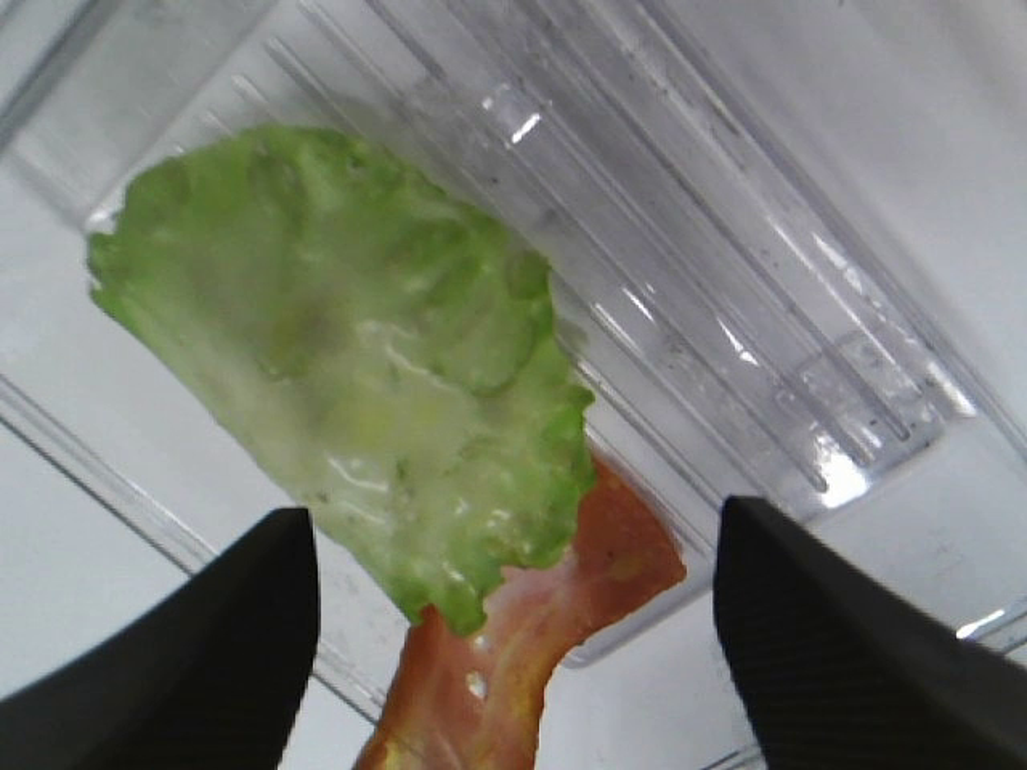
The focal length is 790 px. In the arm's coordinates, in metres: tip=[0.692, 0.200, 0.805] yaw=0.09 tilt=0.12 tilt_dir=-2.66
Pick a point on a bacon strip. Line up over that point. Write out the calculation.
Bacon strip: at (466, 701)
Where the gripper would land: (532, 416)
Error right in the image ≈ -0.012 m
Error up in the image ≈ -0.068 m
Image right, in the arm's axes = (cos(yaw), sin(yaw)) = (cos(0.09), sin(0.09)) = (0.996, 0.090)
Image up, in the arm's axes = (-sin(yaw), cos(yaw)) = (-0.090, 0.996)
Move = error right × image right + error up × image up = -0.012 × (0.996, 0.090) + (-0.068) × (-0.090, 0.996) = (-0.006, -0.069) m
Goal = tip + move = (0.692, 0.200) + (-0.006, -0.069) = (0.686, 0.131) m
Distance to move = √((-0.006)² + (-0.069)²) = 0.069 m
Lined up before moving (within 0.02 m)? 0.069 ≥ 0.02, so no
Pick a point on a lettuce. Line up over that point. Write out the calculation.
Lettuce: at (355, 320)
Where the gripper would land: (532, 416)
Error right in the image ≈ -0.033 m
Error up in the image ≈ 0.022 m
Image right, in the arm's axes = (cos(yaw), sin(yaw)) = (cos(0.09), sin(0.09)) = (0.996, 0.090)
Image up, in the arm's axes = (-sin(yaw), cos(yaw)) = (-0.090, 0.996)
Move = error right × image right + error up × image up = -0.033 × (0.996, 0.090) + 0.022 × (-0.090, 0.996) = (-0.035, 0.019) m
Goal = tip + move = (0.692, 0.200) + (-0.035, 0.019) = (0.657, 0.219) m
Distance to move = √((-0.035)² + 0.019²) = 0.040 m
Lined up before moving (within 0.02 m)? 0.040 ≥ 0.02, so no
